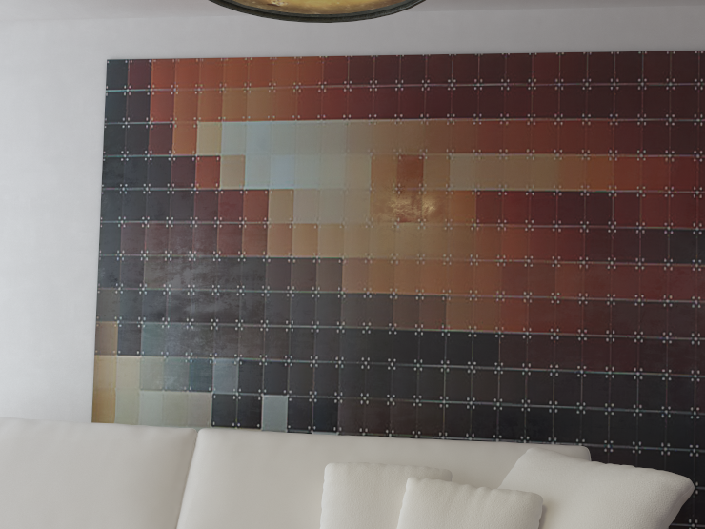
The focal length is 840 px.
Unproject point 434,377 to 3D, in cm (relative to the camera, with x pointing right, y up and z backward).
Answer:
(33, -46, -342)

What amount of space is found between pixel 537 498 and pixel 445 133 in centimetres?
168

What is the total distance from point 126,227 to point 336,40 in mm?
1201

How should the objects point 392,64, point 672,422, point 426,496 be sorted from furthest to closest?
point 392,64 > point 672,422 > point 426,496

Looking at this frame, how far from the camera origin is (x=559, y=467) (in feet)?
8.08

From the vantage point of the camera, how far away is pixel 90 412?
361 centimetres

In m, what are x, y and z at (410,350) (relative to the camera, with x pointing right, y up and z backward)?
(0.23, -0.35, -3.44)

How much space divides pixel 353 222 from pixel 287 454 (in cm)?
112

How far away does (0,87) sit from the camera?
377 centimetres

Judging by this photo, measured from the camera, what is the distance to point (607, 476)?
2300mm

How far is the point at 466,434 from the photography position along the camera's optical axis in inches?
133

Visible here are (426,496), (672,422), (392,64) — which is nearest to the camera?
(426,496)

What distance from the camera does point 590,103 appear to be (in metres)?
3.42

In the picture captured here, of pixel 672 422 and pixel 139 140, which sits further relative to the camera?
pixel 139 140

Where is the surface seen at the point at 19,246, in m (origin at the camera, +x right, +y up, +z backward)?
(-1.47, 0.08, -3.71)

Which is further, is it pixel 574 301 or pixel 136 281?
pixel 136 281

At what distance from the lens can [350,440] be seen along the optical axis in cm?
279

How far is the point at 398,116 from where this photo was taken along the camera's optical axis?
3.51m

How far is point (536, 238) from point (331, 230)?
837mm

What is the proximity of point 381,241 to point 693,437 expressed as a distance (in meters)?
1.44

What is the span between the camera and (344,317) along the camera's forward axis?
11.4ft

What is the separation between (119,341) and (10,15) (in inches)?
59.6

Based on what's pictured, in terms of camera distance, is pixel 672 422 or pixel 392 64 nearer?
pixel 672 422
